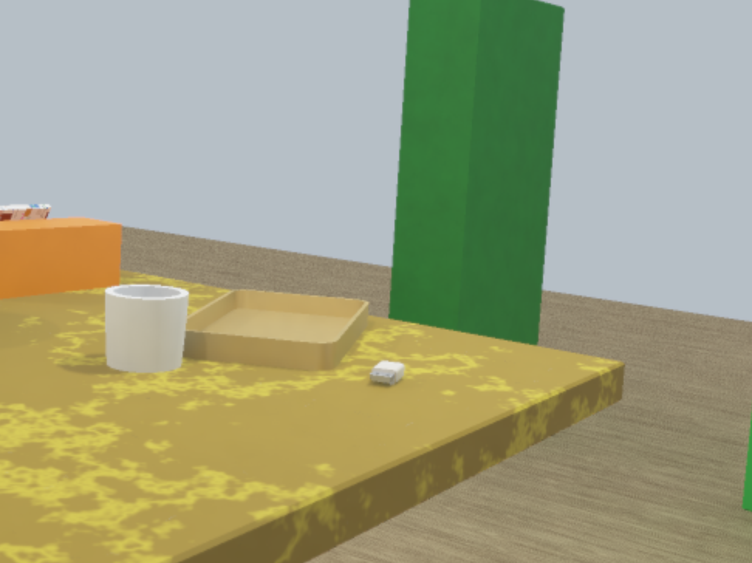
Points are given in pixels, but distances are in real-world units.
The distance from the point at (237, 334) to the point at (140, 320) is 7.4 centimeters.
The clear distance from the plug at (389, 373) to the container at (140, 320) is 12.1 centimeters.
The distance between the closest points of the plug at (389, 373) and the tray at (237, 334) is 3.1 centimeters.
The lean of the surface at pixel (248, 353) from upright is 0 deg.
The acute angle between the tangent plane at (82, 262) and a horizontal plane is 90 deg.
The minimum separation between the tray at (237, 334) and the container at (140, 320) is 0.6 centimeters.
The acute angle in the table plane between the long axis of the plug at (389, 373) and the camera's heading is 15 deg.
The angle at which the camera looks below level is 9 deg.
